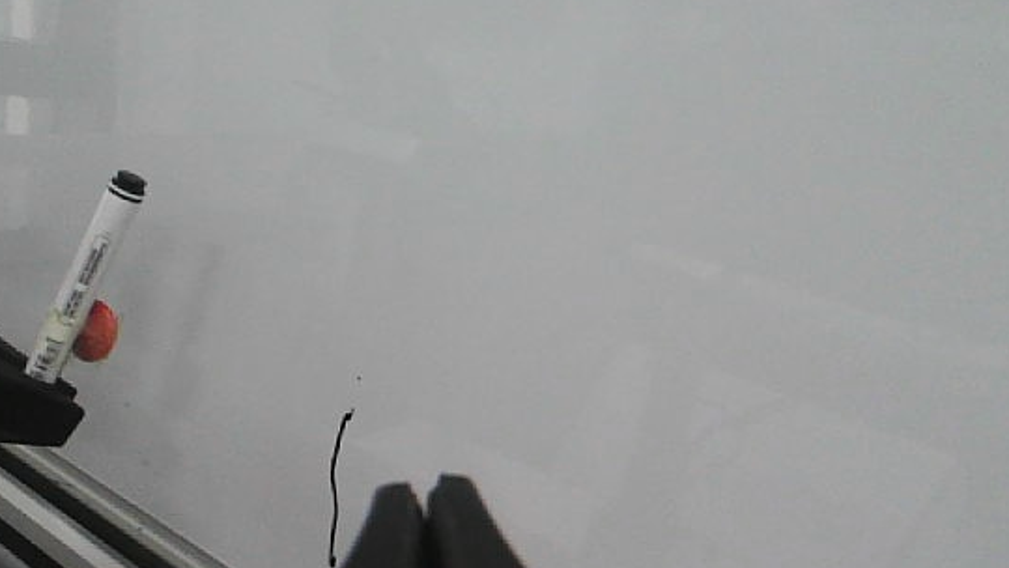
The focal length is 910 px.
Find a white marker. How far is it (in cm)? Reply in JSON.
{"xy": [126, 193], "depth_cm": 39.2}
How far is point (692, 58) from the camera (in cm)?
30.5
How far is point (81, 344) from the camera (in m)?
0.41
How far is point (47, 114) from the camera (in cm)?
54.8
